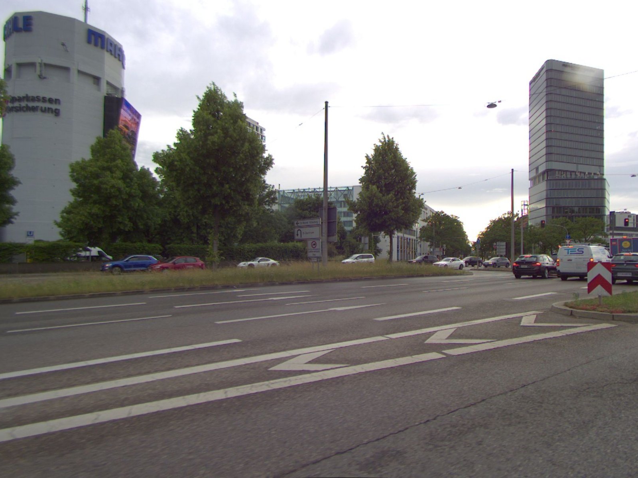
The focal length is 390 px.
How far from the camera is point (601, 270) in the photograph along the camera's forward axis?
28.7ft

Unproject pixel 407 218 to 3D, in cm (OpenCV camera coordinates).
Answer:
(659, -144, 2869)

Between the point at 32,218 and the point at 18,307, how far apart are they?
56504mm

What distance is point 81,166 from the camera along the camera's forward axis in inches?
1485

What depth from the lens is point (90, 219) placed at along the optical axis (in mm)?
36223

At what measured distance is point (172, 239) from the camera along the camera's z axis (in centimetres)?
4268

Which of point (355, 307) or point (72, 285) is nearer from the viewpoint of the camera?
point (355, 307)

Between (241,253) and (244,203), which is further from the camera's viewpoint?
(241,253)

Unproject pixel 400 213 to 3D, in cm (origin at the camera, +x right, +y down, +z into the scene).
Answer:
(602, -181, 2864)

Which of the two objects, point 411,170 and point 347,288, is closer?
point 347,288

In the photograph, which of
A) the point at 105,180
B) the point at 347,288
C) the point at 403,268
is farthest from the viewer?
the point at 105,180

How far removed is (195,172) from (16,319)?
11.8 m

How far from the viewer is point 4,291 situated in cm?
1390

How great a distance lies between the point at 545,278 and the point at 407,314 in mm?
12897

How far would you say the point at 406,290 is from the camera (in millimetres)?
13250

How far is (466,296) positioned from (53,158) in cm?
6486

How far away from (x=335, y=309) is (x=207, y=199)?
13.6 m

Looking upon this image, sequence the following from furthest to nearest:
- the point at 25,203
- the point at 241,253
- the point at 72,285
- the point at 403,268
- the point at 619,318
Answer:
the point at 25,203
the point at 241,253
the point at 403,268
the point at 72,285
the point at 619,318

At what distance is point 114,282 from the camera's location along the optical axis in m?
16.1

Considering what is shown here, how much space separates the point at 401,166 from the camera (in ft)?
94.1

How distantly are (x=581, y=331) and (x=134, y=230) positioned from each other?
40.5m

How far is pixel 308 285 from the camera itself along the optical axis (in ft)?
52.8

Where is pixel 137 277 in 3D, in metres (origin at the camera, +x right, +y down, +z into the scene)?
(-7.47, 1.55, 16.81)
